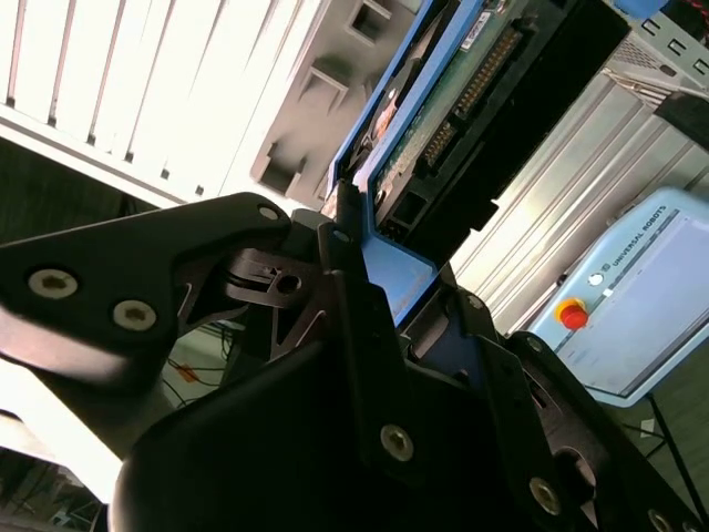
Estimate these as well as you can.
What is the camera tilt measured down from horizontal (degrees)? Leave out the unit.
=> 58
